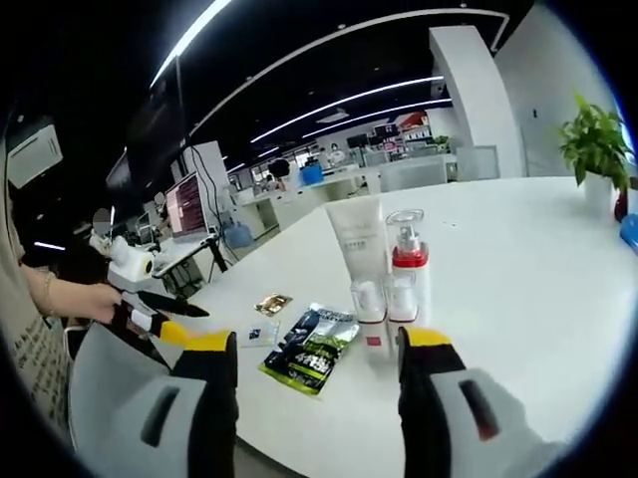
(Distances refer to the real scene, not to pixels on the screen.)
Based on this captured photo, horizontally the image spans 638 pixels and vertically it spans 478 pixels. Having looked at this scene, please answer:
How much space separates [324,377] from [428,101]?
5.98 metres

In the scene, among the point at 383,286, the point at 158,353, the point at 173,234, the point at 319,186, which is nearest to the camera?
the point at 383,286

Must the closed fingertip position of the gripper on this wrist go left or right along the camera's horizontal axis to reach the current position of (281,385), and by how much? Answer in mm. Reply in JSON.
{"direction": "left", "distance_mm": 58}

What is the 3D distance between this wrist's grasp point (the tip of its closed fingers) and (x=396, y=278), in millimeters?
82

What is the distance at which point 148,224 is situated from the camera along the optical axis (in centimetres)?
117.4

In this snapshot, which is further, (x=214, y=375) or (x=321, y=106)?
(x=321, y=106)

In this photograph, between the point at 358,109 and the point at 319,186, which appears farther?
the point at 358,109

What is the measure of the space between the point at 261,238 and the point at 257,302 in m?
3.42

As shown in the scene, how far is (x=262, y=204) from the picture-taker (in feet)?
12.98

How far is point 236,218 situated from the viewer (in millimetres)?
3740

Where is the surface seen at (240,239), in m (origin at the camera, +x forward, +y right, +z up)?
(3.590, -1.365, -0.019)

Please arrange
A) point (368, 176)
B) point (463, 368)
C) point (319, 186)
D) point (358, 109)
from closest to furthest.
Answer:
1. point (463, 368)
2. point (368, 176)
3. point (319, 186)
4. point (358, 109)

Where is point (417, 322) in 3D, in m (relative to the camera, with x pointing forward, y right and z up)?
(0.173, 0.096, -0.080)

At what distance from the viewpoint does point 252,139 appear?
4.92 metres

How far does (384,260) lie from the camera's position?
216 mm

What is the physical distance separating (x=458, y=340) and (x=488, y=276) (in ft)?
0.50

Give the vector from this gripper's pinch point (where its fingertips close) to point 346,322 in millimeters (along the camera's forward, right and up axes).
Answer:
(177, 34, -75)

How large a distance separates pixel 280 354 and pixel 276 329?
0.218ft

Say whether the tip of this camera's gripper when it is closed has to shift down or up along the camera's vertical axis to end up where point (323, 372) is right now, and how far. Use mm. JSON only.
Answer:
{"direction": "down", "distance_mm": 116}

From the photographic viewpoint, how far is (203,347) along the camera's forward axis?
0.265 feet

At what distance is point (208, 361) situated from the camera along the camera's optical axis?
71 mm

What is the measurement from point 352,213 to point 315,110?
5.08 meters

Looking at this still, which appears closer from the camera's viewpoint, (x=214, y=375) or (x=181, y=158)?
(x=214, y=375)

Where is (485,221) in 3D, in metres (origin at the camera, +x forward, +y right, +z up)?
(0.434, 0.461, 0.046)

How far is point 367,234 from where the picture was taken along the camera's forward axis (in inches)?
8.43

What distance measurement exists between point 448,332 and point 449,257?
200 millimetres

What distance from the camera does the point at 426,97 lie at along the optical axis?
12.907 ft
